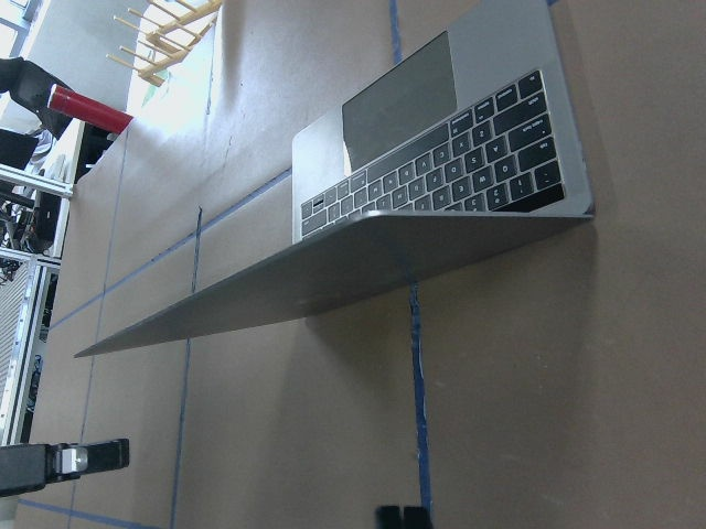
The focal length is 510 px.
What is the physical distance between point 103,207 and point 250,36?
2.012ft

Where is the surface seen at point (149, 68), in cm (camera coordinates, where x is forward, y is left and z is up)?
(118.7, 47.7, 45.3)

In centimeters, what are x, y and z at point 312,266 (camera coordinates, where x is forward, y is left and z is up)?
(22.4, 1.8, -0.1)

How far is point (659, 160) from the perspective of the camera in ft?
0.97

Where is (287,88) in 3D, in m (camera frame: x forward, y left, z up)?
(0.645, 0.085, 0.220)

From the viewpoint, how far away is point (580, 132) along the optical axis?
336 millimetres

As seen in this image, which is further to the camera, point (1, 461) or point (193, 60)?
point (193, 60)

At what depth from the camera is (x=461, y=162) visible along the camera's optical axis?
39.5 centimetres

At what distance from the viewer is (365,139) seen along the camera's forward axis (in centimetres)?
49.2

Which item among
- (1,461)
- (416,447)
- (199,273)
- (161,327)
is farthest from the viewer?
(199,273)

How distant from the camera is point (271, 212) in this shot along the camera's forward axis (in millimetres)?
607

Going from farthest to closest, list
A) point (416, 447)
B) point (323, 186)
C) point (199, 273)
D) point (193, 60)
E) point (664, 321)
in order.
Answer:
1. point (193, 60)
2. point (199, 273)
3. point (323, 186)
4. point (416, 447)
5. point (664, 321)

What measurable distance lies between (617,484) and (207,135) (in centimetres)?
72.1

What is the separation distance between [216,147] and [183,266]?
185 mm

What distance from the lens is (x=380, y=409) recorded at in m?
0.41

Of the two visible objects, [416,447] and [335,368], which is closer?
[416,447]

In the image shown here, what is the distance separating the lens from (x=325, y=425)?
1.485 ft

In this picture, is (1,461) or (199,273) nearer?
(1,461)

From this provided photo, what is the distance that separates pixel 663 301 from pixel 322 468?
30.1 cm

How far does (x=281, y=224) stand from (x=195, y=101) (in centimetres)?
42.1

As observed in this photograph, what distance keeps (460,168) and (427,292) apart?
100 millimetres

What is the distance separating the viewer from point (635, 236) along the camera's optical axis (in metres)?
0.30

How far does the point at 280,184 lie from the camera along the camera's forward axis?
0.61 meters
